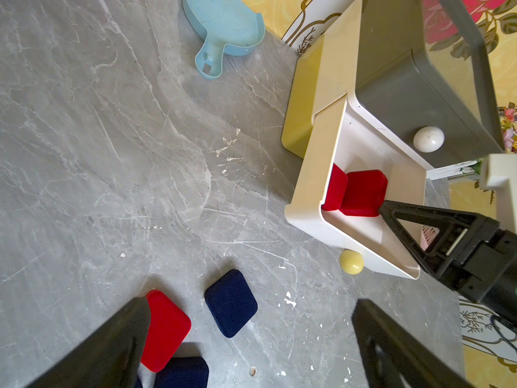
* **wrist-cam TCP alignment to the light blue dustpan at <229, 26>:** Left by 3.0 centimeters, up by 15.1 centimeters
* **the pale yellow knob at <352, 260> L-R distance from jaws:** Right by 12.8 centimeters
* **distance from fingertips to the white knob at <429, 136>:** 28.5 centimeters
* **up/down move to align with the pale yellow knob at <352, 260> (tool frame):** Down by 10.6 centimeters
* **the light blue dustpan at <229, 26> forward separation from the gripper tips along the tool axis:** 38.0 centimeters
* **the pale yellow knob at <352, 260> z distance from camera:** 26.5 centimeters
